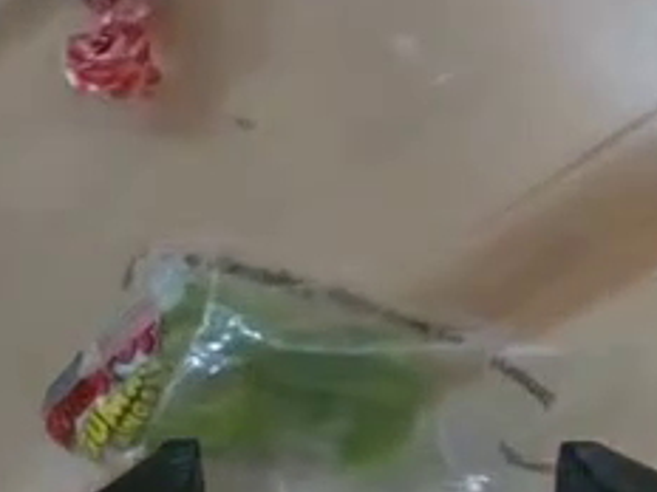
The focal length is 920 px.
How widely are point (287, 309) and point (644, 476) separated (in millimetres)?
48

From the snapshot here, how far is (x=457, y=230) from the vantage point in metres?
0.116

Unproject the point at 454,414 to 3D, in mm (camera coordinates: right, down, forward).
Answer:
(17, 22, 121)

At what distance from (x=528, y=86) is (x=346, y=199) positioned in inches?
1.00

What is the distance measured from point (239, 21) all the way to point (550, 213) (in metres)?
0.045

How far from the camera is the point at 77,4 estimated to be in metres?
0.113

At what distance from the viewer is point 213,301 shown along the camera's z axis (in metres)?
0.119

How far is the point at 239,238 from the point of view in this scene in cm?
11.8

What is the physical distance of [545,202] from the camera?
114 mm

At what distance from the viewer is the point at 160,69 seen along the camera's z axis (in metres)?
0.113

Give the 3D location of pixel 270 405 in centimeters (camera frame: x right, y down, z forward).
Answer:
(-0.8, 2.1, 12.0)

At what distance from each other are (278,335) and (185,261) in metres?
0.015

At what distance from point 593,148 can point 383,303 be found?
3.2 cm

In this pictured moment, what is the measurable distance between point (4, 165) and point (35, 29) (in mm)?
18

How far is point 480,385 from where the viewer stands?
4.72 inches

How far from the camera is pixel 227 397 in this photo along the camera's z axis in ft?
0.391

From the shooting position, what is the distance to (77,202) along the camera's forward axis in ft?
0.390

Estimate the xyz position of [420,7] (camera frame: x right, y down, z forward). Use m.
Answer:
(0.011, -0.028, 0.110)
